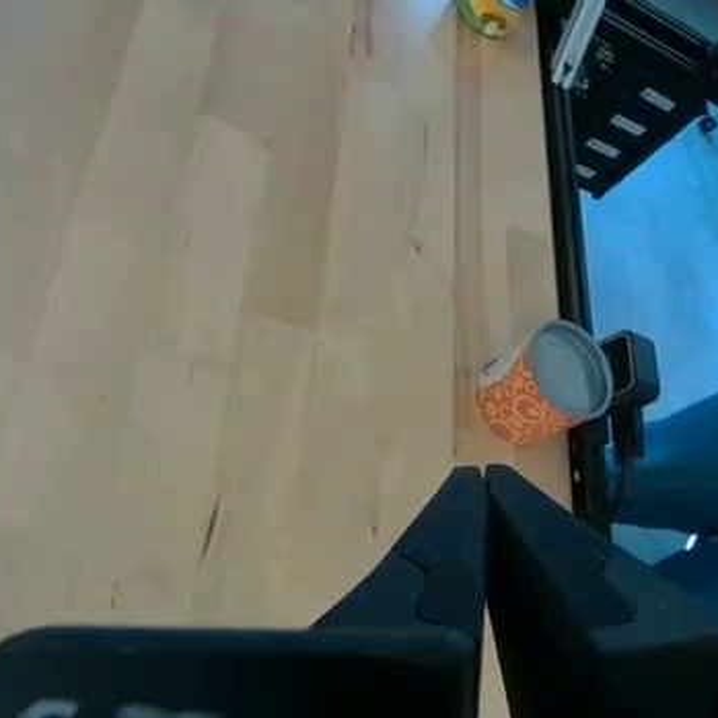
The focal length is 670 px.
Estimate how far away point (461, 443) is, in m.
0.422
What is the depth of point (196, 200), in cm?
39.4
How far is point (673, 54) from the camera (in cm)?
72.5
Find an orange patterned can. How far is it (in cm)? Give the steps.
Pixel: (546, 381)
Edges: (485, 413), (602, 354)
Apparent size = √((602 - 485)² + (413 - 354)²) = 131 px
Real size ≈ 8.4 cm
Depth = focal length × real size / apparent size = 670 × 8.4 / 131 = 43.0 cm
